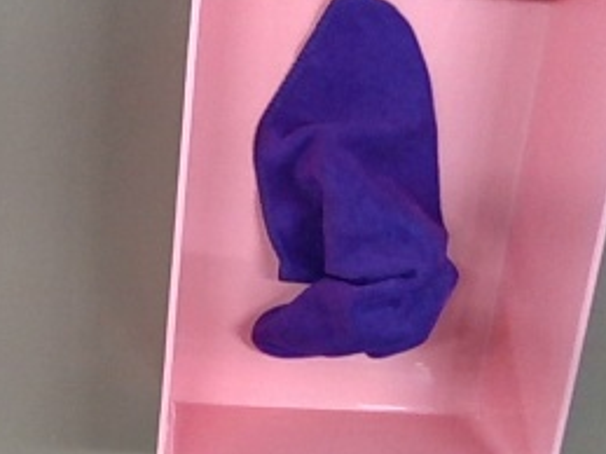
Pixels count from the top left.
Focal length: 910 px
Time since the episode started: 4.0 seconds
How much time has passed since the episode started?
4.0 seconds have passed since the episode started.
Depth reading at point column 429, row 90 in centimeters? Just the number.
58.9
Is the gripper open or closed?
Can't tell; no gripper is clearly visible.
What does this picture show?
A crumpled purple-blue cloth lies inside a pink container on a grey surface.
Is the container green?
No, it's pink.
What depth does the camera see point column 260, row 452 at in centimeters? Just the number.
58.9
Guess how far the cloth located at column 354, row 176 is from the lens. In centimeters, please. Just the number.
56.5
